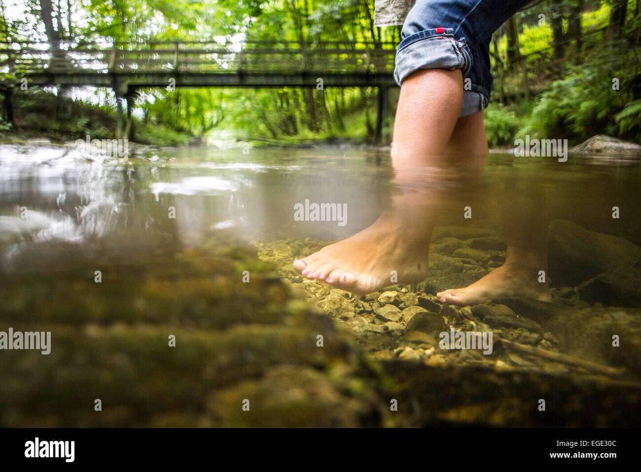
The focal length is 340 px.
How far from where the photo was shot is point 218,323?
1.14 feet

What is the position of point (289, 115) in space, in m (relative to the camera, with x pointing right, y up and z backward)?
(-0.70, 2.73, -7.63)

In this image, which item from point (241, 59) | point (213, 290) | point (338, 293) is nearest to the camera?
point (213, 290)

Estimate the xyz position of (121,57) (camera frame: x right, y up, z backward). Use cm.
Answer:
(-186, 167, -313)

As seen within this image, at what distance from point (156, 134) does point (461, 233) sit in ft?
16.8

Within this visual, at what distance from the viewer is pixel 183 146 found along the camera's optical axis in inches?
158

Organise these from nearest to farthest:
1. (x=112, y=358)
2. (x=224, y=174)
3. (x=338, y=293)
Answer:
(x=112, y=358) → (x=338, y=293) → (x=224, y=174)

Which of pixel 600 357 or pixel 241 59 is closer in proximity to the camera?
pixel 600 357

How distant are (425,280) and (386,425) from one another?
0.56m

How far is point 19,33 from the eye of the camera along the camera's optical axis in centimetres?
169

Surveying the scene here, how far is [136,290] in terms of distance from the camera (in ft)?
1.25

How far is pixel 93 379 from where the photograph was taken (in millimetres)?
279

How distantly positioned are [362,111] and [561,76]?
4074 mm

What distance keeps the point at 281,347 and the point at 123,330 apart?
151 millimetres

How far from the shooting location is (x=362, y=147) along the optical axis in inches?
183

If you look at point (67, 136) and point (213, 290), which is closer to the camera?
point (213, 290)

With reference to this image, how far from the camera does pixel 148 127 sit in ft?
16.1

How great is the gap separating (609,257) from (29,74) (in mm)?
3327

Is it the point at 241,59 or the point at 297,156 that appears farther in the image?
the point at 241,59

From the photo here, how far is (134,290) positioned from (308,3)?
6091 mm

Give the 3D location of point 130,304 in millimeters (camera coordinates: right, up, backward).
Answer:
(-202, -73, -357)

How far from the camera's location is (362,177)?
99 cm

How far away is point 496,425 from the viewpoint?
41 centimetres
